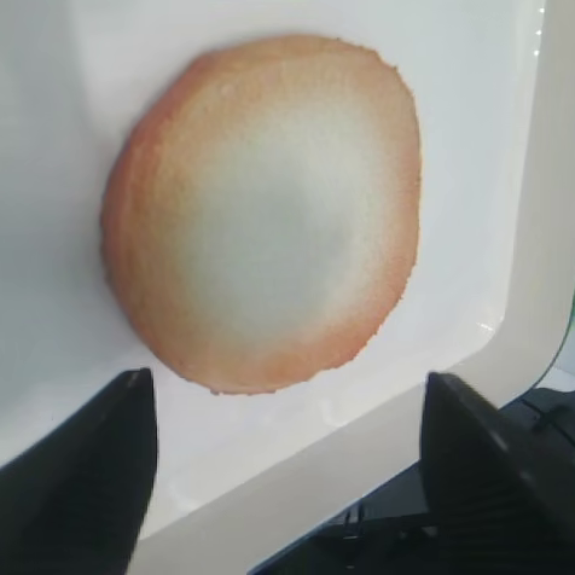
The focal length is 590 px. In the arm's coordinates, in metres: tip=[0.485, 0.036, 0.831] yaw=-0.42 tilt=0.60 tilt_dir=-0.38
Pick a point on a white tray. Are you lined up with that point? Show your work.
White tray: pixel (25, 91)
Going straight down, the gripper lands at: (207, 328)
Error right in the picture ≈ -0.031 m
Error up in the picture ≈ 0.058 m
Picture right, in the arm's axes = (cos(yaw), sin(yaw)) = (cos(-0.42), sin(-0.42)) = (0.913, -0.408)
Picture up, in the arm's axes = (-sin(yaw), cos(yaw)) = (0.408, 0.913)
Move = error right · picture right + error up · picture up = -0.031 · (0.913, -0.408) + 0.058 · (0.408, 0.913) = (-0.005, 0.066) m
New position = tip + move = (0.485, 0.036) + (-0.005, 0.066) = (0.480, 0.102) m
Distance to move = √((-0.005)² + 0.066²) = 0.066 m
Lined up (within 0.02 m)? 0.066 ≥ 0.02, so no
